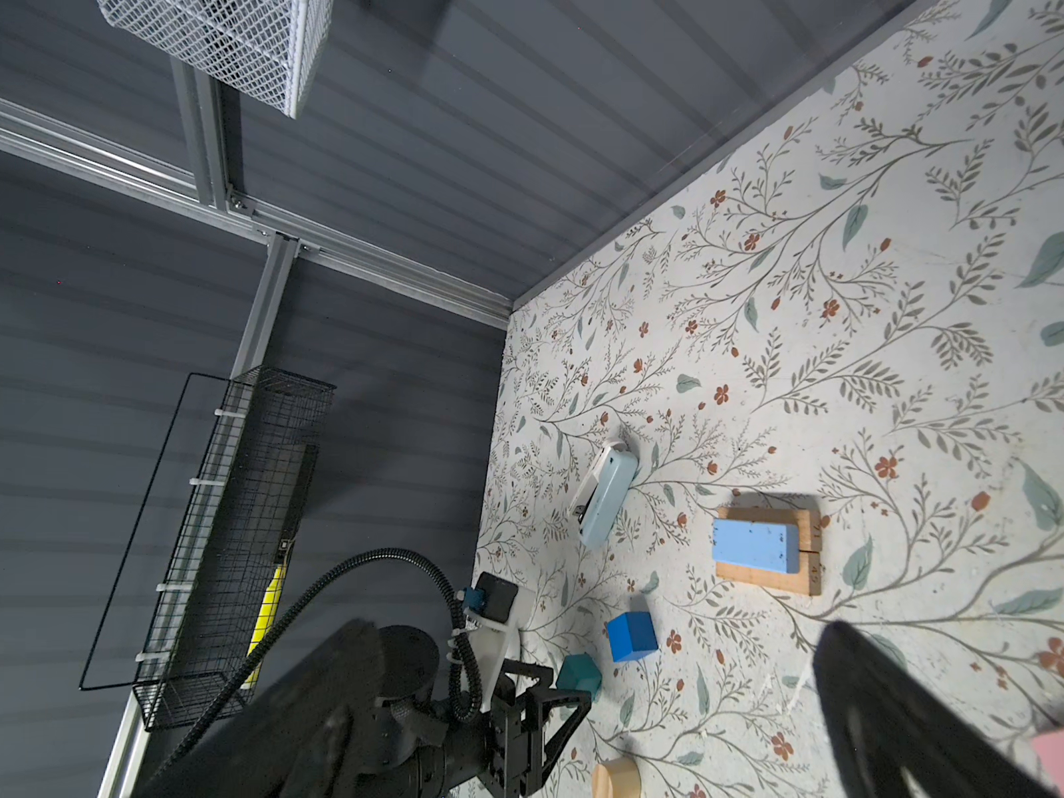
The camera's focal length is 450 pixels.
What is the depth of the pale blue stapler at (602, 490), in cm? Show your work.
Actual span ≈ 10.1 cm
Endpoints: (580, 537), (623, 447)
Span in pixels = √((623 − 580)² + (537 − 447)²) = 100 px
Distance from the camera = focal length × actual span / span in pixels = 450 × 10.1 / 100 = 45.5 cm
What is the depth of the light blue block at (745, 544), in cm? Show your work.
Actual span ≈ 6.0 cm
Endpoints: (714, 542), (798, 549)
Span in pixels = √((798 − 714)² + (549 − 542)²) = 84 px
Distance from the camera = focal length × actual span / span in pixels = 450 × 6.0 / 84 = 32.1 cm
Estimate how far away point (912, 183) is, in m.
0.300
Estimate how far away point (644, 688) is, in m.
0.394
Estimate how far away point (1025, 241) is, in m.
0.244
